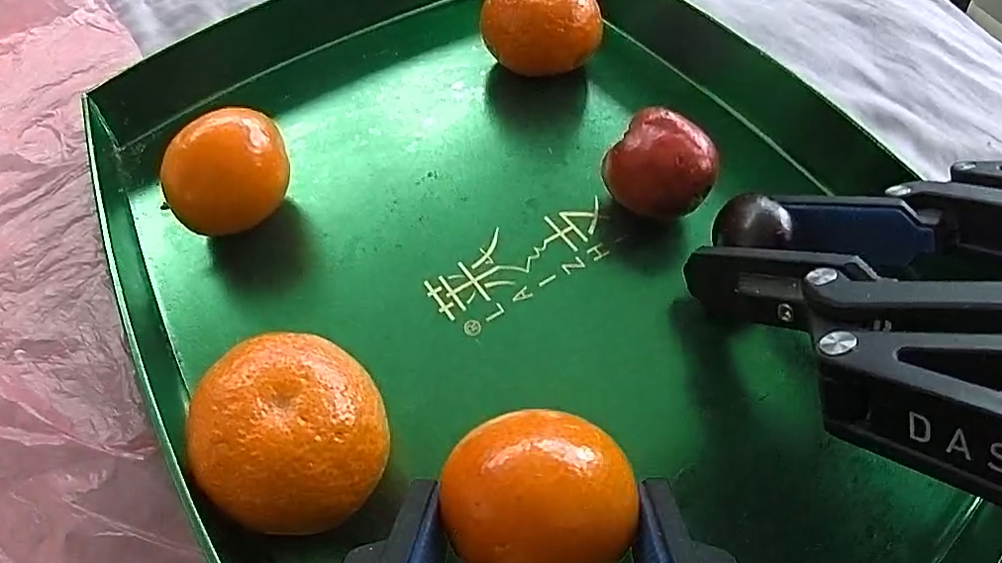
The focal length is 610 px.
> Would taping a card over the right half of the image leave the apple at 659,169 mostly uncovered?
no
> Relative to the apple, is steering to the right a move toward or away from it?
toward
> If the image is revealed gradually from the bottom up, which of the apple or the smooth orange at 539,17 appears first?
the apple
